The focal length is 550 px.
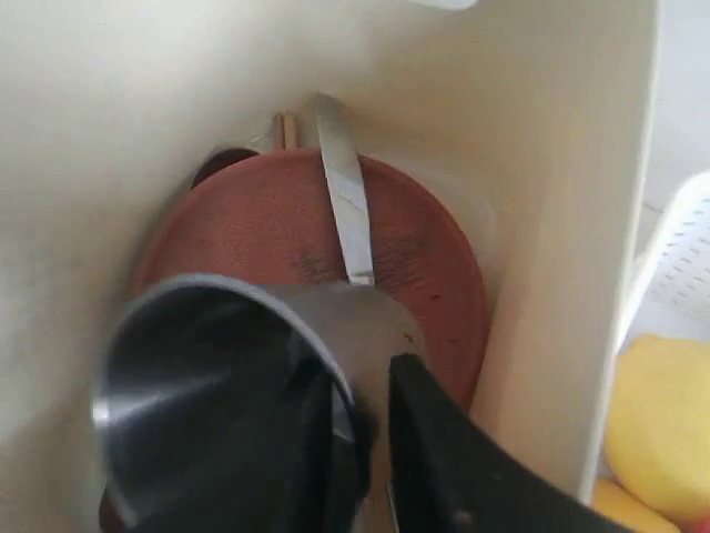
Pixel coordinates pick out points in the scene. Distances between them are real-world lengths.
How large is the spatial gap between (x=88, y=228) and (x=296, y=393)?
16.0cm

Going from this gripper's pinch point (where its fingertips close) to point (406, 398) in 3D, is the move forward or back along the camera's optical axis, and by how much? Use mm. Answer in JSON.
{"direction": "back", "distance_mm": 24}

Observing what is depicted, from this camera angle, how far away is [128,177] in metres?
0.231

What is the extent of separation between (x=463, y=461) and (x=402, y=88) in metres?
0.220

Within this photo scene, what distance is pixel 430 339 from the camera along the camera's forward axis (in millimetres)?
223

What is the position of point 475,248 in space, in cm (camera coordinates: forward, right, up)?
(26.0, 5.8, -0.2)

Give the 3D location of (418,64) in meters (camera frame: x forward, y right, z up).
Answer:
(0.253, 0.030, 0.083)

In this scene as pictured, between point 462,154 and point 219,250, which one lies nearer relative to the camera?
point 219,250

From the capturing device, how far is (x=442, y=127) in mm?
275

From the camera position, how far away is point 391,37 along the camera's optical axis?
24.8 cm

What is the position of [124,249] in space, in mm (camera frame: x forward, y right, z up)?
(247, -102, -2)

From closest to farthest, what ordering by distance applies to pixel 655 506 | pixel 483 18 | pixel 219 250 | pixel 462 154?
1. pixel 655 506
2. pixel 483 18
3. pixel 219 250
4. pixel 462 154

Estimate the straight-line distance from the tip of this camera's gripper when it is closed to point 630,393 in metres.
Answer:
0.122

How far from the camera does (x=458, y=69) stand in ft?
0.797

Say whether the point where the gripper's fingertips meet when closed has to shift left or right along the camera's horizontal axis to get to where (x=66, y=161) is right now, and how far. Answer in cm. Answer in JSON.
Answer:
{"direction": "left", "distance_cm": 10.5}

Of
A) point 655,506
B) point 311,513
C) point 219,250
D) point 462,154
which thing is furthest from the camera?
point 462,154

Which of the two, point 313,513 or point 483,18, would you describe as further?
point 483,18

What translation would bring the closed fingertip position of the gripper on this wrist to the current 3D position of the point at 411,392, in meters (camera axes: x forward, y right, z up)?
(-0.023, 0.009, 0.007)

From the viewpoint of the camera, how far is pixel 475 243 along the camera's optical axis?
0.857 feet

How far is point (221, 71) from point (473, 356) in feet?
0.546

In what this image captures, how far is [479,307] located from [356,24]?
137 millimetres

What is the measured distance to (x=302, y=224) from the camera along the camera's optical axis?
0.813 feet

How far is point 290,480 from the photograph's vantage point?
0.072 m

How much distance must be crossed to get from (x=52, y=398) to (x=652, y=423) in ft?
0.762

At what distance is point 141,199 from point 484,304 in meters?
0.156

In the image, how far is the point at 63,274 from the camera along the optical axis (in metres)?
0.218

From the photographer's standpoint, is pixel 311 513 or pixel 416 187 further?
pixel 416 187
